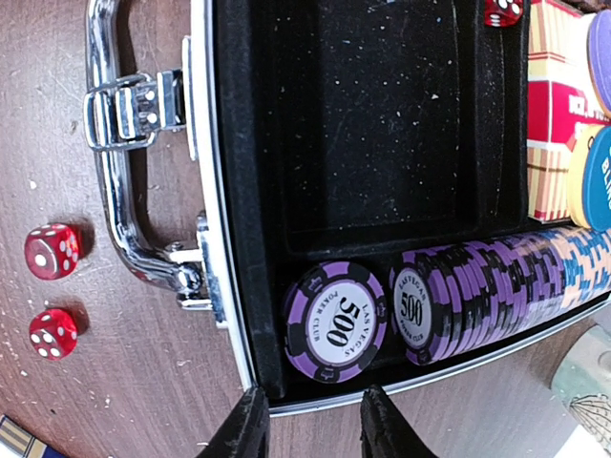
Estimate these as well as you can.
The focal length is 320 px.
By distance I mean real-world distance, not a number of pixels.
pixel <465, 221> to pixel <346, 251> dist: 50mm
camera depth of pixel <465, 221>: 113mm
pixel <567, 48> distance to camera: 85mm
